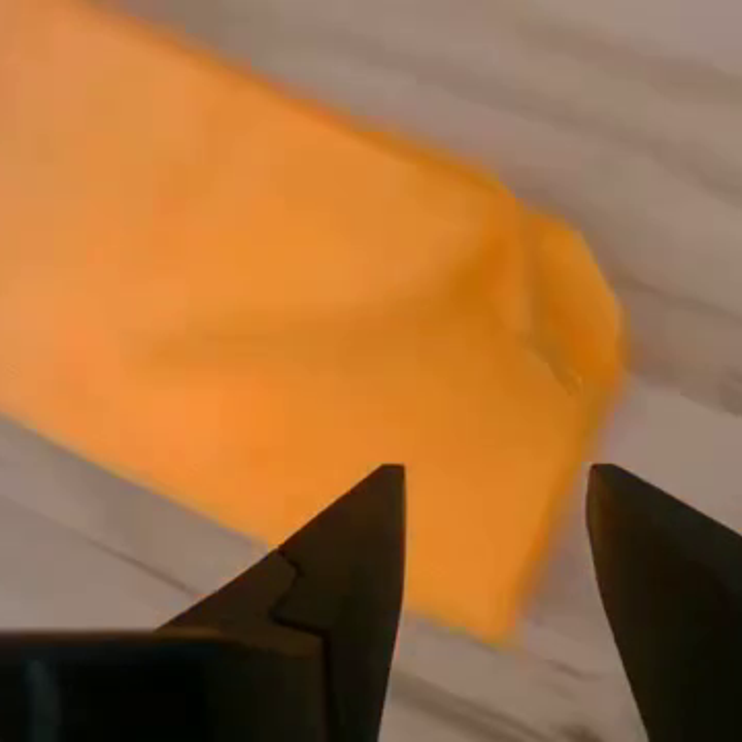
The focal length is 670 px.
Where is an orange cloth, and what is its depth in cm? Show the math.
Pixel: (254, 299)
Opposite edges: (87, 456), (256, 79)
Size in pixels = √((256 − 87)² + (456 − 79)²) = 413 px
Physical size ≈ 15.5 cm
Depth = focal length × physical size / size in pixels = 670 × 15.5 / 413 = 25.1 cm
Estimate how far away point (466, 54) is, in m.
0.20
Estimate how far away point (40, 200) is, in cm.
24.4
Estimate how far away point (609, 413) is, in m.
0.21
